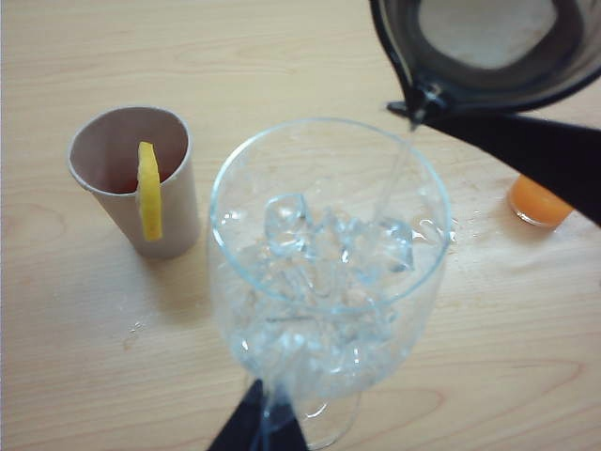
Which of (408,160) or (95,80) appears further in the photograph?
(95,80)

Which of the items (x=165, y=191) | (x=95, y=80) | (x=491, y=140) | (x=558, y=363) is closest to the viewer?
(x=491, y=140)

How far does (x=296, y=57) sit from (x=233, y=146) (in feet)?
0.482

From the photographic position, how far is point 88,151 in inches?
10.91

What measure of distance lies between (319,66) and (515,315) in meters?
0.316

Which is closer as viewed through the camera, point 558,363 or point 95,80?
point 558,363

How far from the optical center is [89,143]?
27.7 cm

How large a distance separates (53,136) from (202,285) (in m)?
0.212

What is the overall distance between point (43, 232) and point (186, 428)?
0.629ft

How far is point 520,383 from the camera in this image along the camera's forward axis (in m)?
0.286

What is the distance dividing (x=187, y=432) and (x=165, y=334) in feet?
0.214

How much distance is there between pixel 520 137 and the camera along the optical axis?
0.375ft

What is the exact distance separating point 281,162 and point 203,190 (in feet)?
0.386

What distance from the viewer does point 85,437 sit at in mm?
257

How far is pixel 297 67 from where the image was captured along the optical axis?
46.4 centimetres

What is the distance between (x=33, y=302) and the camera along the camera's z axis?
11.91 inches

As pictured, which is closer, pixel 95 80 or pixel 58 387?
pixel 58 387

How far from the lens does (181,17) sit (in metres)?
0.504

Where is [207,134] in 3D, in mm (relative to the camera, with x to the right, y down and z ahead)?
(-95, -86, 401)

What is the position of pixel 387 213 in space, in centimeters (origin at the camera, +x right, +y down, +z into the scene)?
(6.6, -1.1, 35.9)

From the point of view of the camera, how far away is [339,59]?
47.4cm

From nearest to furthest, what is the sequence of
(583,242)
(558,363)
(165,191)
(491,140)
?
(491,140), (165,191), (558,363), (583,242)

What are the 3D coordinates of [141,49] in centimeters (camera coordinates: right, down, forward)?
(-18.2, -19.3, 46.7)
